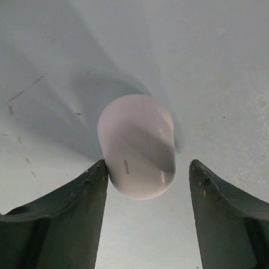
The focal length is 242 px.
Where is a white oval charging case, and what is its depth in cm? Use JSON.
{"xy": [136, 145], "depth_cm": 12.9}
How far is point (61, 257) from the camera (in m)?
0.07
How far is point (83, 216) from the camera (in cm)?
9.5
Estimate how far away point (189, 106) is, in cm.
13.9
